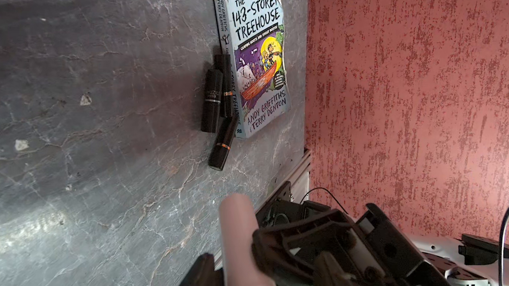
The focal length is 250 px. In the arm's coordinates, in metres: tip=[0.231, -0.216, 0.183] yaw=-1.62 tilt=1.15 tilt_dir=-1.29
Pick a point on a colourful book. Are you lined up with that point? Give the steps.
Colourful book: pixel (248, 12)
Going straight down, the gripper lands at: (264, 265)
Offset right in the picture: about 0.253 m, after correcting for the viewing angle (in raw pixels, the point is left of the landing spot)
Offset up in the picture: about 0.152 m
Picture right, in the arm's axes = (cos(yaw), sin(yaw)) = (cos(-1.62), sin(-1.62)) = (-0.049, -0.999)
Picture up, in the arm's axes = (-sin(yaw), cos(yaw)) = (0.999, -0.049)
Move = offset right * picture right + offset up * picture up = 0.253 * (-0.049, -0.999) + 0.152 * (0.999, -0.049) = (0.139, -0.260) m
New position = tip + move = (0.231, -0.216) + (0.139, -0.260) = (0.370, -0.476) m
Length of the move = sqrt(0.139^2 + (-0.260)^2) = 0.295 m
Lined up (within 0.02 m)? 0.295 >= 0.02, so no
